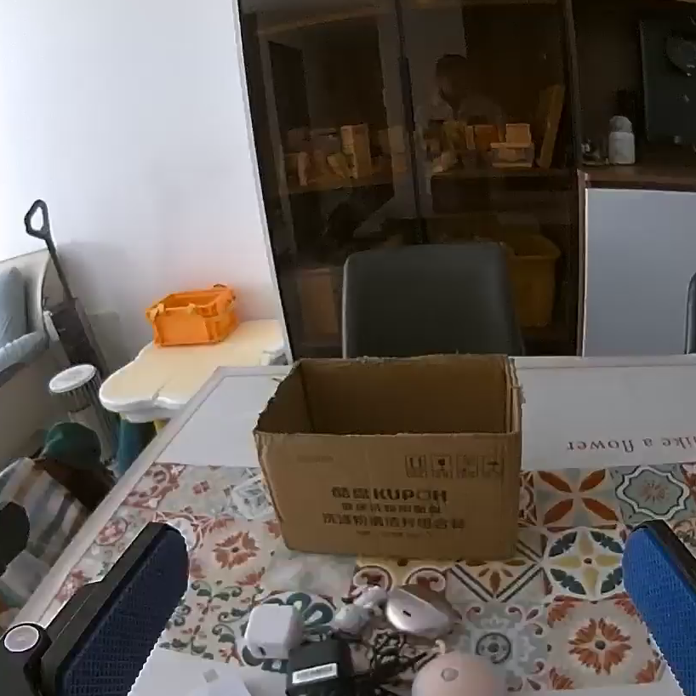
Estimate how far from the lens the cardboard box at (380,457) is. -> 43.7 centimeters
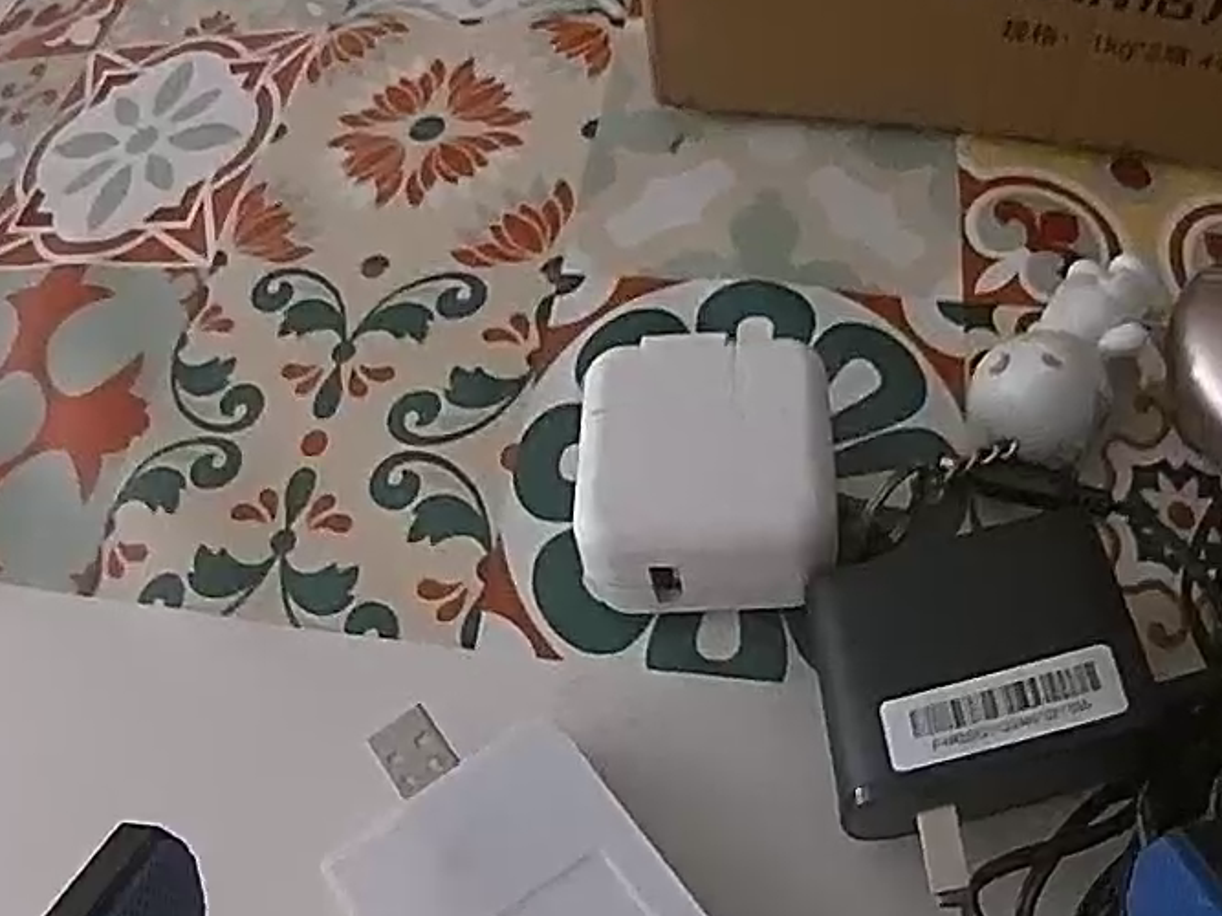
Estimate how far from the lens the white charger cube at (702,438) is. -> 19.3 centimeters
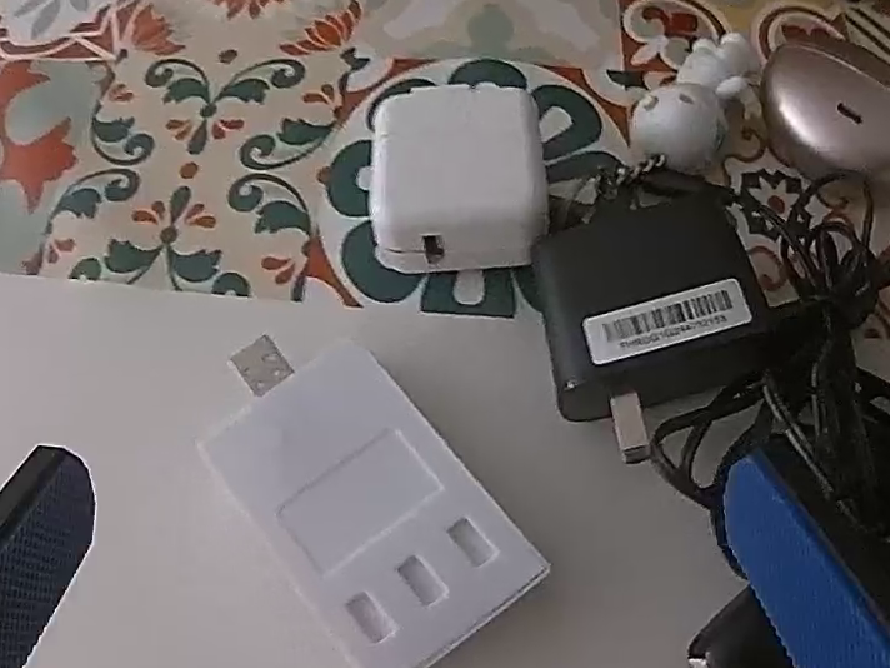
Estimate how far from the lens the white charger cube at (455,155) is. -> 19.4 centimeters
